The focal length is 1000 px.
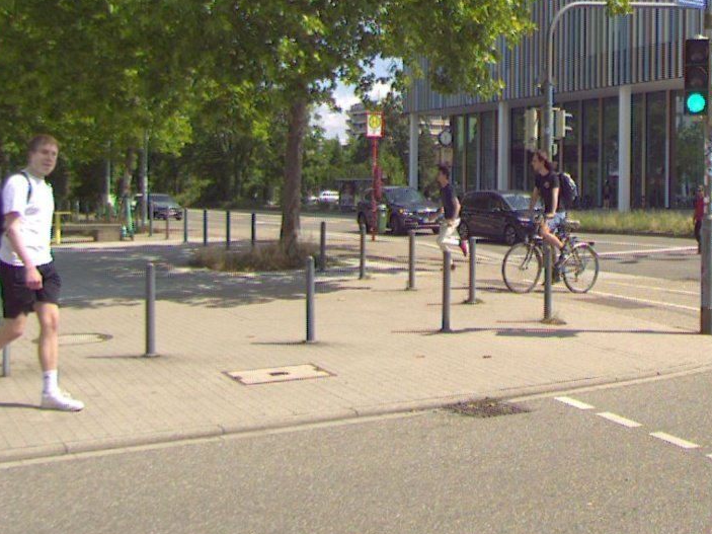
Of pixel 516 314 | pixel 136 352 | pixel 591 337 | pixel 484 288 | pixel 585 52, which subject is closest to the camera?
pixel 136 352

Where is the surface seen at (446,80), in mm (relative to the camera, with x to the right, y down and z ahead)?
(1331, -2609, 14343)

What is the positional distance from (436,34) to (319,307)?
14.7 feet

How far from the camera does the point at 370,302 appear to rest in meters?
12.4

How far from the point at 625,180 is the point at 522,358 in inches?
2253

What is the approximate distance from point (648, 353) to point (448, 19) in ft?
22.3

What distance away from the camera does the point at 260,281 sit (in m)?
14.7

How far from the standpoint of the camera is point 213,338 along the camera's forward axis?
389 inches

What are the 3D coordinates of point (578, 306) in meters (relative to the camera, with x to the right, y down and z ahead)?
(2.69, 0.46, 11.80)

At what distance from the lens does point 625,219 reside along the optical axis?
112 ft

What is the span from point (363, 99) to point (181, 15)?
9.72 metres

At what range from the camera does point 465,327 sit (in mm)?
10518

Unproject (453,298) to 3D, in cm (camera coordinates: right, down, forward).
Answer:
(124, 38, 1251)

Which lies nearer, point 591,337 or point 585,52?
point 591,337

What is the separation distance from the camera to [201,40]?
584 inches

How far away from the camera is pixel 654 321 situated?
1089cm

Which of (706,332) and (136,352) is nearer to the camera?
(136,352)

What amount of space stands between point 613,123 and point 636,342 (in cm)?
5685

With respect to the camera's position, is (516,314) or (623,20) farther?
(623,20)

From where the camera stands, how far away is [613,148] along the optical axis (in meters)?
63.3

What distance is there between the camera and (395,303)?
12.4 m

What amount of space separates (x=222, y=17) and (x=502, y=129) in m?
64.3

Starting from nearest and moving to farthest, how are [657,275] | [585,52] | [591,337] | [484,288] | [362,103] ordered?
[591,337] < [484,288] < [657,275] < [362,103] < [585,52]
